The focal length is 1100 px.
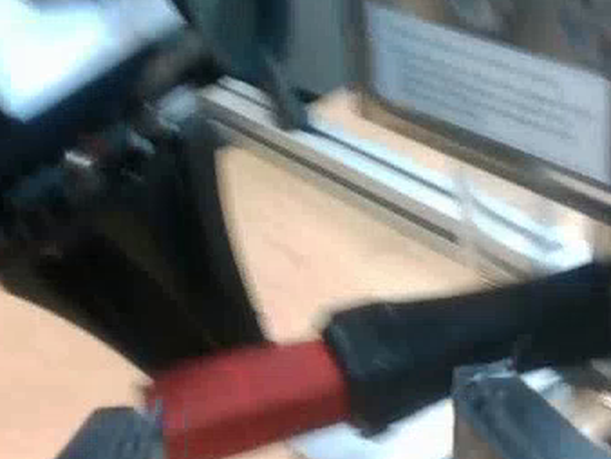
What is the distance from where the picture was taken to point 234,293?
11.22 inches

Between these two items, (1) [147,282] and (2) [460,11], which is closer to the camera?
(2) [460,11]

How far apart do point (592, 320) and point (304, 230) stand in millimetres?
308

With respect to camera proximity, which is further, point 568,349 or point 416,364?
point 568,349

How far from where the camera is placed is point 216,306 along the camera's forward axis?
28.0cm

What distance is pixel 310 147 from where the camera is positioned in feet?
2.238

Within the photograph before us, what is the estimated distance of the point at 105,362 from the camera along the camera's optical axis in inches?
22.66

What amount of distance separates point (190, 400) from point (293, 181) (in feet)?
1.389

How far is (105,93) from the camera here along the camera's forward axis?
0.845 ft

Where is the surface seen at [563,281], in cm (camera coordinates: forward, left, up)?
(36.5, -8.4, -1.7)

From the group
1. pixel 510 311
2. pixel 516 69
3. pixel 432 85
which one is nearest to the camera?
pixel 516 69

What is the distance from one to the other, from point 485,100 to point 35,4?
4.19 inches

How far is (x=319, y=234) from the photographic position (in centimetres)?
65.0

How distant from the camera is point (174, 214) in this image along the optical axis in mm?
267

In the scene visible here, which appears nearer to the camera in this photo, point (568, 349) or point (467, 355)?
point (467, 355)

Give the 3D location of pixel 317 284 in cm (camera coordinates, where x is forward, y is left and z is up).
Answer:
(61.0, -0.7, -3.1)

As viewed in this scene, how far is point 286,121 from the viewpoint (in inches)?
27.49

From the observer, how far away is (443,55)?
262 mm

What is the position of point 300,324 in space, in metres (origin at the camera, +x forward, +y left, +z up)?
(0.584, 0.002, -0.050)

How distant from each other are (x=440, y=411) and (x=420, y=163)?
270mm

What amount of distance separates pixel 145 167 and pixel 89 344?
344 mm

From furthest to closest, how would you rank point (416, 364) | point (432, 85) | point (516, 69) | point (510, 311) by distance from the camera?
point (510, 311)
point (416, 364)
point (432, 85)
point (516, 69)

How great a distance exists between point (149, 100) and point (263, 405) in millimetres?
85
